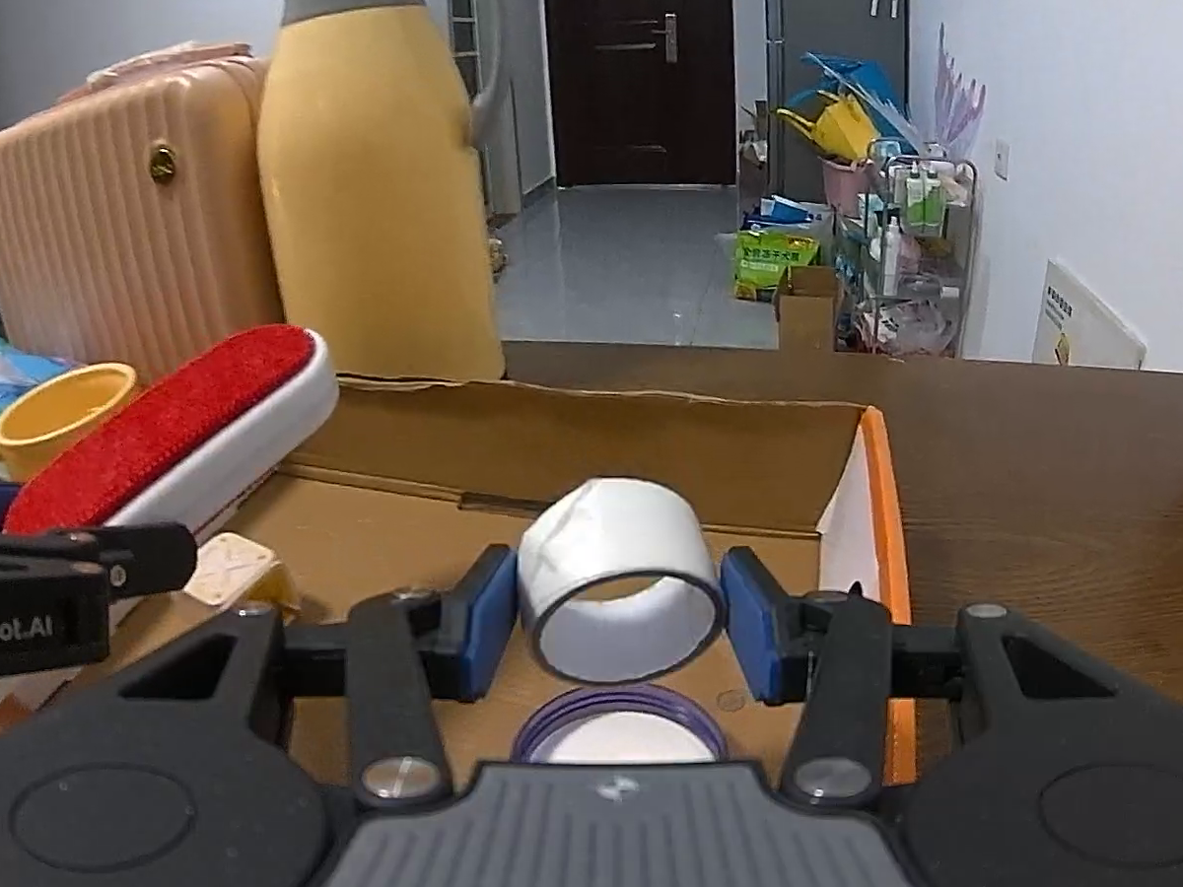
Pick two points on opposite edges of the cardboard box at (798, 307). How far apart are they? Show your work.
Physical size ≈ 17.1 cm
Opposite edges: (776, 307), (836, 309)
Size in pixels = √((836 − 776)² + (309 − 307)²) = 60 px
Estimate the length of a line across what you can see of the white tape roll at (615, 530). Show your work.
Physical size ≈ 4.1 cm
Opposite edges: (592, 480), (638, 681)
Size in pixels = √((638 − 592)² + (681 − 480)²) = 206 px
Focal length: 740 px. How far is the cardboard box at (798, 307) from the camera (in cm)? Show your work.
Depth = focal length × physical size / size in pixels = 740 × 17.1 / 60 = 210.9 cm
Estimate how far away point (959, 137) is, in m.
1.853
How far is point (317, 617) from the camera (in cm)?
28.5
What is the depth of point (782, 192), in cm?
291.6
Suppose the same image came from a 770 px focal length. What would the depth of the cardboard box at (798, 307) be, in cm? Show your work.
Depth = focal length × physical size / size in pixels = 770 × 17.1 / 60 = 219.5 cm
